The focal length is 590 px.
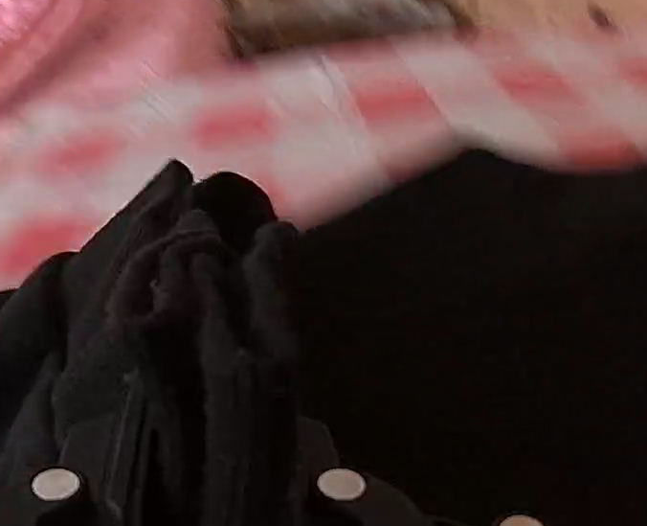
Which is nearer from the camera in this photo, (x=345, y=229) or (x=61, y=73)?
(x=345, y=229)

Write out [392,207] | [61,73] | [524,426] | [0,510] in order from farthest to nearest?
[61,73], [392,207], [524,426], [0,510]

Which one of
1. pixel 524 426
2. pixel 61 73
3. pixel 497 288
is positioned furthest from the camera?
pixel 61 73

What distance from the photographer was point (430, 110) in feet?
1.256

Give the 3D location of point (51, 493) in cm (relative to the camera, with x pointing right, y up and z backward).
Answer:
(-3.5, -3.1, -6.8)

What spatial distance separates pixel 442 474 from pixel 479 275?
0.259 ft

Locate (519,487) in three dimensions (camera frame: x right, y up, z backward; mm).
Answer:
(55, -59, -146)

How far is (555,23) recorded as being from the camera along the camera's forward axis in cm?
102.3

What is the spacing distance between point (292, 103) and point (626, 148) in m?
0.231

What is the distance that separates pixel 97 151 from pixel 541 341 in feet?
1.054

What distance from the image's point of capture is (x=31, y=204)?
1.118 feet

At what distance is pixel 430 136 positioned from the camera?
14.04 inches

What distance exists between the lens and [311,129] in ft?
1.236

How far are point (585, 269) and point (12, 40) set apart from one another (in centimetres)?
104.6

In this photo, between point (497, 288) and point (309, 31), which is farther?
point (309, 31)

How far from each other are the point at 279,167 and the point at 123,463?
0.280 metres

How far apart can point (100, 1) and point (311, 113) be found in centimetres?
97.7

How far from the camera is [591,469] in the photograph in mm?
150

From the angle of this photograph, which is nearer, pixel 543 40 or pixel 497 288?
pixel 497 288

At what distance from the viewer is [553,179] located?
0.269m

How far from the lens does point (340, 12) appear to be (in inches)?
52.42

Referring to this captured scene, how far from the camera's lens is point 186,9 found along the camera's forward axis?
3.757 ft

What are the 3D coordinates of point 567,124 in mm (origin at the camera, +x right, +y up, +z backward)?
(162, 86, -356)
